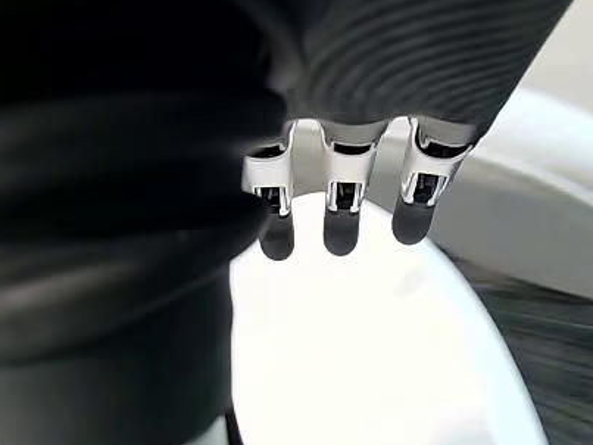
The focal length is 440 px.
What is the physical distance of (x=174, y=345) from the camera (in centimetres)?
6.2

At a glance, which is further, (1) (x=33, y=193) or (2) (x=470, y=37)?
(2) (x=470, y=37)

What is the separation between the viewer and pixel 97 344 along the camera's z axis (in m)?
0.06

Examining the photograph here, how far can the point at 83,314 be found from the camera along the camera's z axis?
56mm

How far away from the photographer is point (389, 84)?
78mm

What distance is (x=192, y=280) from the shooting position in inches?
2.42

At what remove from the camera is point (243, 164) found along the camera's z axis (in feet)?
0.22

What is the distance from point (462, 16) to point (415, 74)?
0.01 meters

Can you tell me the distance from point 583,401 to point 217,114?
0.76 metres

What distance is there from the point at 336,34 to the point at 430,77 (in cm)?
2.0

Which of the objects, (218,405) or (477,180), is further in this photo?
(477,180)

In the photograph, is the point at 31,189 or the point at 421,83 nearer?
the point at 31,189

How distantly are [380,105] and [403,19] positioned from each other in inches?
0.68

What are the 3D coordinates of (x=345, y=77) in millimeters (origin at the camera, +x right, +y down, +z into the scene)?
(8, -23, 76)

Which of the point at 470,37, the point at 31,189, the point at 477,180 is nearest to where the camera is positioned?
the point at 31,189

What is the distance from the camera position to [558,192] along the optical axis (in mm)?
288

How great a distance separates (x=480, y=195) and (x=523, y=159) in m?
0.04

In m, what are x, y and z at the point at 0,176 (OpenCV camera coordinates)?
(-0.031, -0.005, 0.049)

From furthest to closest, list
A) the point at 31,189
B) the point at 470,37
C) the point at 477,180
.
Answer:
the point at 477,180, the point at 470,37, the point at 31,189

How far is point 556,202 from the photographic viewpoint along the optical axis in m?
0.29

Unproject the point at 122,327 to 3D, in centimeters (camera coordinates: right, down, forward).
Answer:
(-2.2, 1.4, 5.8)

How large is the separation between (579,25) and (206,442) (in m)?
0.46

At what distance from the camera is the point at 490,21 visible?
70 mm
